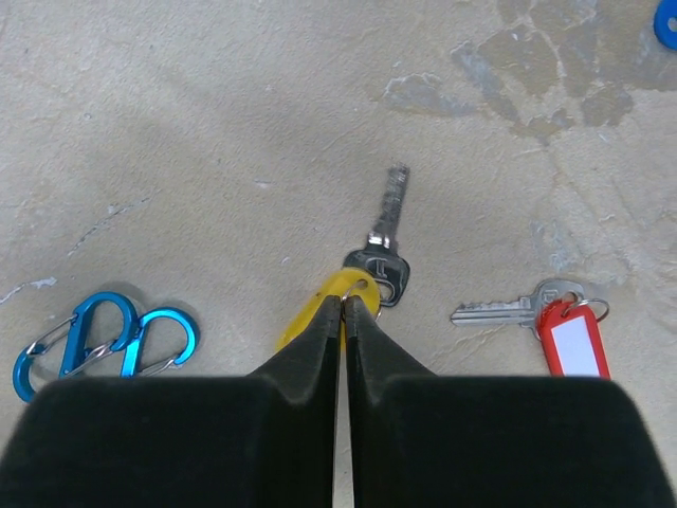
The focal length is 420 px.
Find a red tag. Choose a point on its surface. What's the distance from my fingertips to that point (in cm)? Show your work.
Where the fingertips would meet: pixel (342, 303), depth ≈ 15.0 cm
Red tag: pixel (569, 338), depth ≈ 16.2 cm
Ahead = object depth - fingertip depth = 16.2 - 15.0 = 1.2 cm
Right of the fingertips ≈ 8.9 cm
Down from the fingertips ≈ 1.5 cm
Straight-line distance = sqrt(ahead^2 + right^2 + down^2) = sqrt(1.2^2 + 8.9^2 + 1.5^2) = 9.1 cm
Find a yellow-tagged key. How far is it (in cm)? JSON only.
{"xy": [346, 283], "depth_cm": 15.3}
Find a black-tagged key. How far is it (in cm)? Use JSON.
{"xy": [379, 258], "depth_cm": 15.5}
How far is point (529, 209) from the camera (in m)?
0.157
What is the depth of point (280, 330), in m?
0.158
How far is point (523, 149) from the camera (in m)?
0.153
